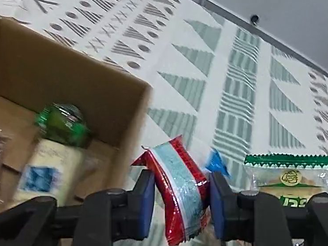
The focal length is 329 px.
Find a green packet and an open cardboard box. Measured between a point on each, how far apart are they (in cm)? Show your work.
Green packet: pixel (62, 120), depth: about 26.0 cm
Open cardboard box: pixel (10, 52), depth: about 25.5 cm
Gap in the image plane: about 7.7 cm
Depth gap = 26.0 - 25.5 = 0.5 cm
Straight-line distance = sqrt(gap in the image plane^2 + depth gap^2) = sqrt(7.7^2 + 0.5^2) = 7.7 cm
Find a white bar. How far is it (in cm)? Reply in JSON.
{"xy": [49, 169], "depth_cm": 23.6}
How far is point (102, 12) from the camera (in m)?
0.489
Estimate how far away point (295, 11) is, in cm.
153.0
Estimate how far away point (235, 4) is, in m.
1.606
